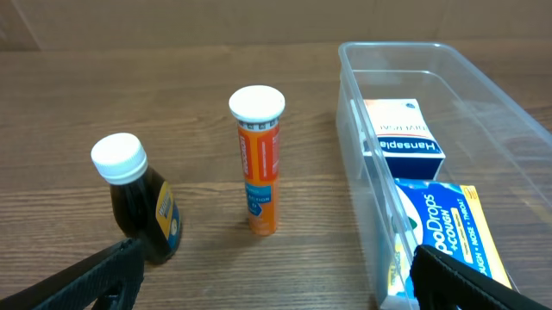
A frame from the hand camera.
left or right to line up w/ the orange tube at [258, 164]?
=> Compared with the jaws, the orange tube at [258, 164] is off to the left.
Still short of the dark bottle at [141, 202] after the jaws advance 6 in straight ahead? (yes/no)
=> No
Is the dark bottle at [141, 202] on the gripper's right or left side?
=> Relative to the gripper, the dark bottle at [141, 202] is on the left.
